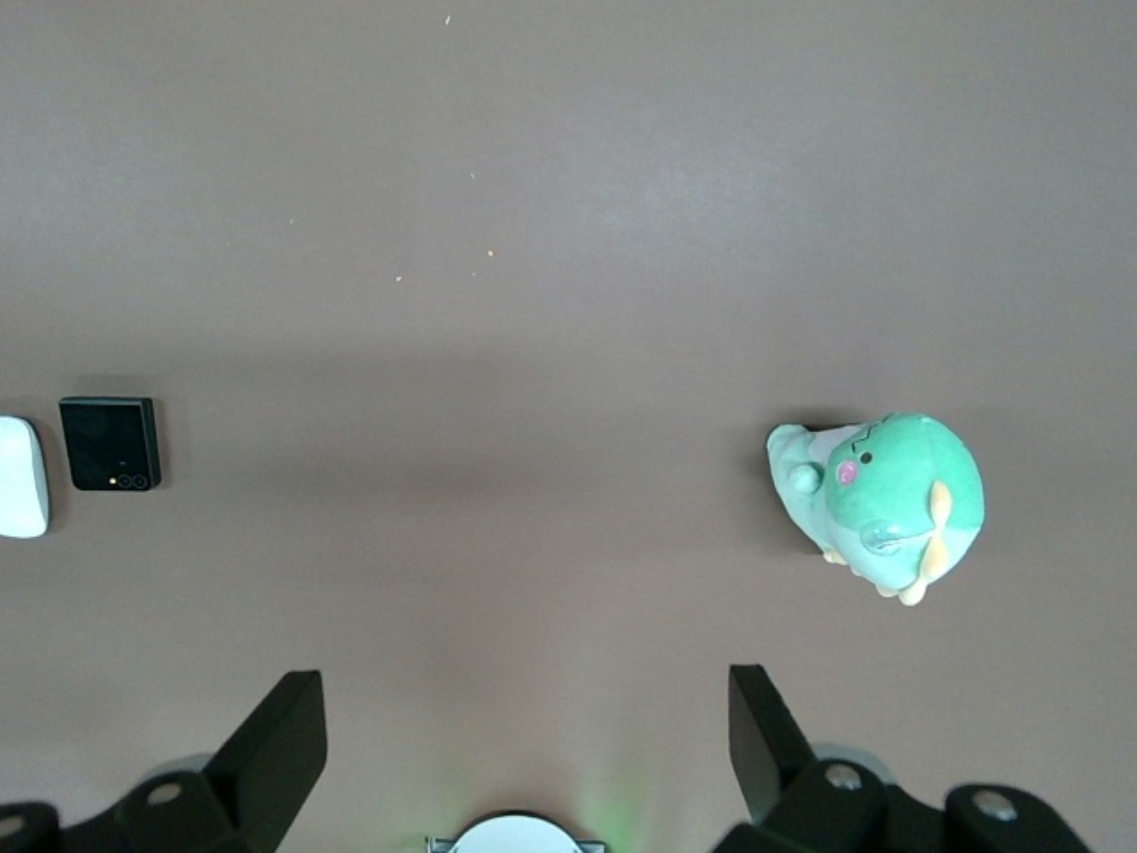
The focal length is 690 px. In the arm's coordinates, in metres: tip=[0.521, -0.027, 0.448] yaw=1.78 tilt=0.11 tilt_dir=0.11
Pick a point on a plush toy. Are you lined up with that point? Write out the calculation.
Plush toy: at (885, 493)
Spot straight below the gripper: (560, 382)
Offset right in the picture: about 0.218 m
Offset up in the picture: about -0.049 m
Picture right, in the arm's axes = (cos(yaw), sin(yaw)) = (cos(1.78), sin(1.78)) = (-0.208, 0.978)
Picture up, in the arm's axes = (-sin(yaw), cos(yaw)) = (-0.978, -0.208)
Move = offset right * picture right + offset up * picture up = 0.218 * (-0.208, 0.978) + (-0.049) * (-0.978, -0.208) = (0.003, 0.223) m
New position = tip + move = (0.521, -0.027) + (0.003, 0.223) = (0.524, 0.196) m
Distance to move = sqrt(0.003^2 + 0.223^2) = 0.223 m
Lined up (within 0.02 m)? 0.223 >= 0.02, so no
